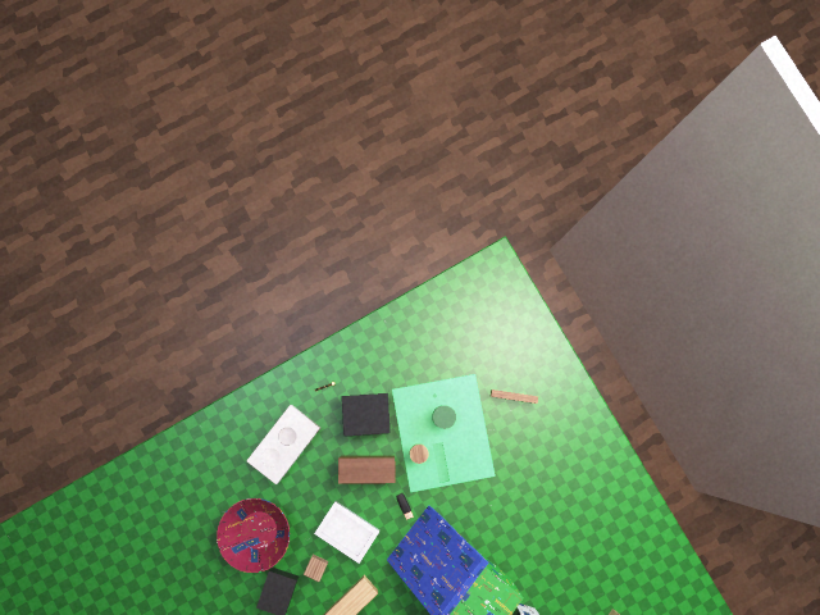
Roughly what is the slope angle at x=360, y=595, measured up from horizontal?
Approximately 1°.
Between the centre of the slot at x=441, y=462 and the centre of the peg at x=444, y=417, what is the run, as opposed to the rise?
Approximately 6.4 cm.
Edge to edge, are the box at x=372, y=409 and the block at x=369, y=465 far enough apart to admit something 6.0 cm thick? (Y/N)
N.
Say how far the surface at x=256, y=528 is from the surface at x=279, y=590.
Approximately 8.9 cm.
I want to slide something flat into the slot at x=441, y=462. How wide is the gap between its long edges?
Approximately 1.4 cm.
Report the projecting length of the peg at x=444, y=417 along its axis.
Approximately 2.7 cm.
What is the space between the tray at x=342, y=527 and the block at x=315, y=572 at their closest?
Approximately 2.3 cm.
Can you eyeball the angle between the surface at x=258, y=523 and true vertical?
Approximately 90°.
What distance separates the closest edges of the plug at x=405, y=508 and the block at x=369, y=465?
Approximately 2.1 cm.
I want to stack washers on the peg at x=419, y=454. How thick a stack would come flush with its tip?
Approximately 2.4 cm.
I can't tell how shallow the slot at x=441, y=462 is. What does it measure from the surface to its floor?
Approximately 0.7 cm.
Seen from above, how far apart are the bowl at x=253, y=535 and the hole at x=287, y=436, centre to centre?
Approximately 13.6 cm.
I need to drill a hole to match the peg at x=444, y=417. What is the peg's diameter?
Approximately 3.2 cm.
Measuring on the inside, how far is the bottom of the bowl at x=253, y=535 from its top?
Approximately 4.2 cm.
